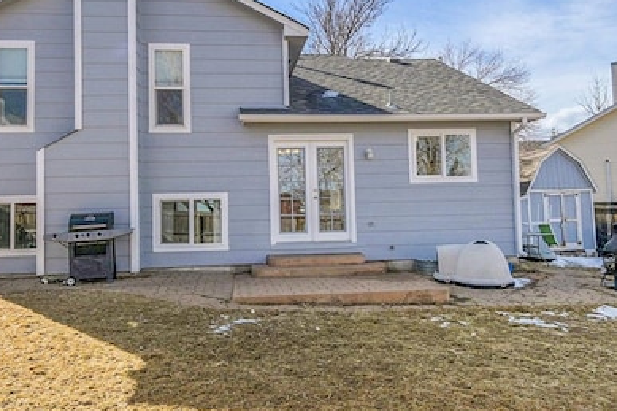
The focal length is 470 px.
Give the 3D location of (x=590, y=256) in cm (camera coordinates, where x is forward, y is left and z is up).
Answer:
(1281, -733, -130)

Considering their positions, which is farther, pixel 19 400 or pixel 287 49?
pixel 287 49

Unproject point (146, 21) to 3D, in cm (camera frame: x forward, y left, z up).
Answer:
(858, 306, 348)

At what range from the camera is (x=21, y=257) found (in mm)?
8163

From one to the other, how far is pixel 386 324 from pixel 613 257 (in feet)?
16.4

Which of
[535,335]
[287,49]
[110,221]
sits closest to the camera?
[535,335]

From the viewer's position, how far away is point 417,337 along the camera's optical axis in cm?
510

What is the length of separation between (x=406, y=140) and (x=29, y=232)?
7236mm

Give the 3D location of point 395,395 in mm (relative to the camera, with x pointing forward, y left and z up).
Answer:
(3535, -628, -1384)

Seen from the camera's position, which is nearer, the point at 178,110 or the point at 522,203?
the point at 178,110

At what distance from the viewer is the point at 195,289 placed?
713 cm

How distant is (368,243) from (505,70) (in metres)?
20.4

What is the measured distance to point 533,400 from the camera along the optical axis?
11.6 ft

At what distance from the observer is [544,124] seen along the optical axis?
31537mm

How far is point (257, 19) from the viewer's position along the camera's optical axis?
893cm

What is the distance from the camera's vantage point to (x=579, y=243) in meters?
13.0

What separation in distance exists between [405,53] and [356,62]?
1173 cm

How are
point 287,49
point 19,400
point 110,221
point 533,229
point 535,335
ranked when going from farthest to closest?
point 533,229, point 287,49, point 110,221, point 535,335, point 19,400

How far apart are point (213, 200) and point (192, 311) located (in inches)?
128

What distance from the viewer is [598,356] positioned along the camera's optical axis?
15.2ft

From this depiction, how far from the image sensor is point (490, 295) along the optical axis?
23.7 ft

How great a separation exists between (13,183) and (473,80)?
9.75 m

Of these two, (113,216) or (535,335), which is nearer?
(535,335)
